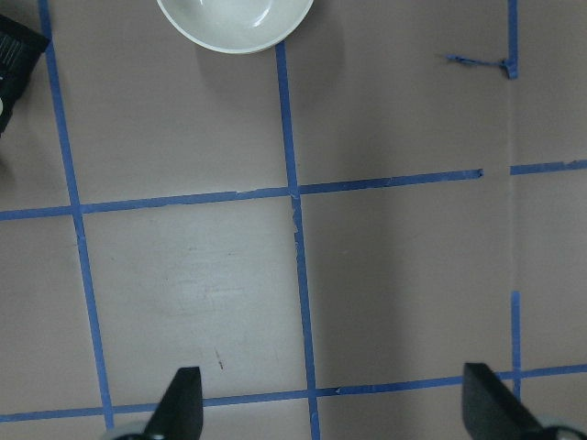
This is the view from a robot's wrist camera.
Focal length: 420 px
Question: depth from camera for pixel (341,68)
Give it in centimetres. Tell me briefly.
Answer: 45.3 cm, roughly.

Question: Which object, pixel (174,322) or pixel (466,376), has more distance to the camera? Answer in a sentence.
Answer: That would be pixel (174,322).

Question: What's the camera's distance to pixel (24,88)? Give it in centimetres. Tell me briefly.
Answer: Roughly 45.4 cm from the viewpoint.

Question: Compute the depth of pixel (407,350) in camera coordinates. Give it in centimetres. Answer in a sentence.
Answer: The camera is 49.9 cm from pixel (407,350).

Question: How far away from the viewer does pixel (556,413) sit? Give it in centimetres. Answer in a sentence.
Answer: That's 51.2 cm.

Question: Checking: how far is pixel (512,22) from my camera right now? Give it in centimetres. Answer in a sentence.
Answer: It's about 44.6 cm away.

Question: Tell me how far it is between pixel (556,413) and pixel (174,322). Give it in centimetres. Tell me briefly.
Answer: Approximately 47.2 cm.

